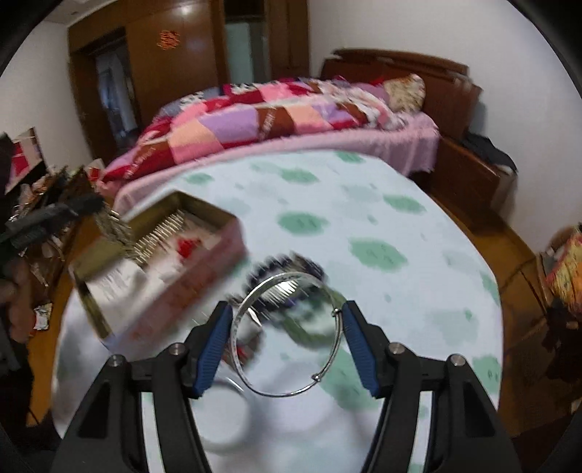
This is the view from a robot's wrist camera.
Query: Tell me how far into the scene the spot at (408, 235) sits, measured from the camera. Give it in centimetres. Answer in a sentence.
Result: The spot at (408, 235) has a depth from the camera of 26.0 cm.
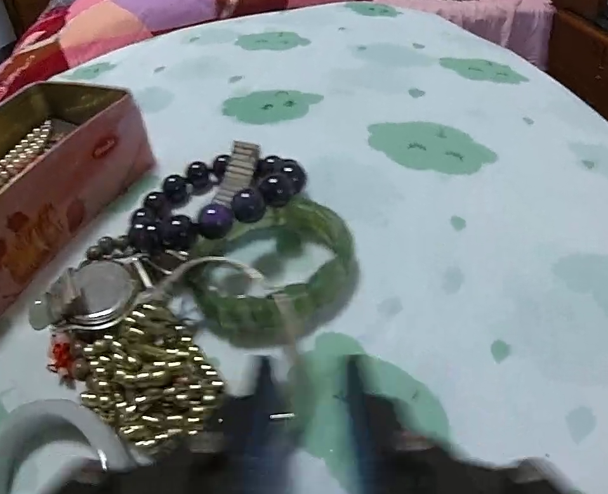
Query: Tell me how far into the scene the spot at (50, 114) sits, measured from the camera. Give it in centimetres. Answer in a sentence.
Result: The spot at (50, 114) has a depth from the camera of 25.7 cm.
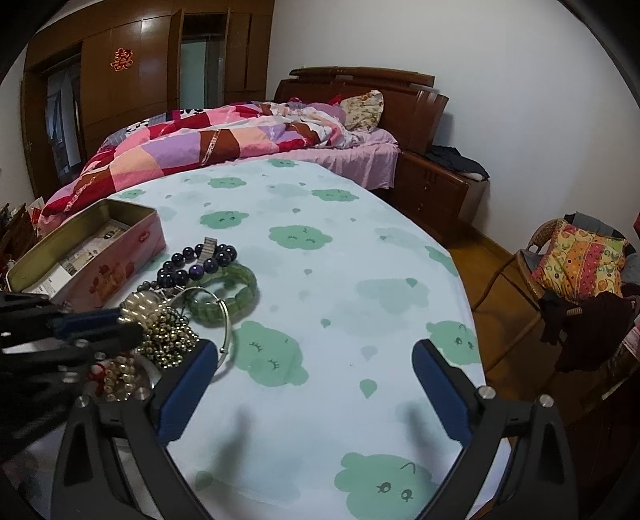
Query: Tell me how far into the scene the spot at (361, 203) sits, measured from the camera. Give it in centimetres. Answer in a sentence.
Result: The spot at (361, 203) has a depth from the camera of 34.0 cm.
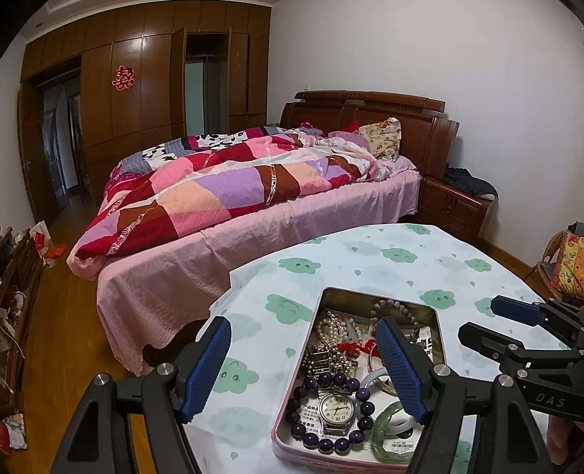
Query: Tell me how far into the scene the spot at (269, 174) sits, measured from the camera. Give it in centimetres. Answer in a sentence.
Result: The spot at (269, 174) has a depth from the camera of 98.7 cm.
